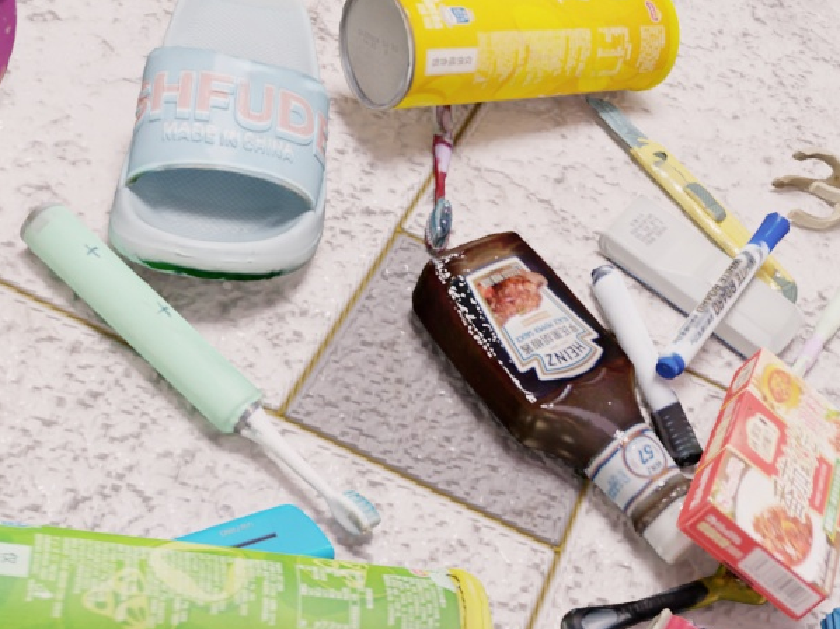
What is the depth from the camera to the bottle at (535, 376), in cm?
65.1
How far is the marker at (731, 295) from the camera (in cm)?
72.1
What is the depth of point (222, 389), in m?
0.581
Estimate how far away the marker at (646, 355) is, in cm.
70.0
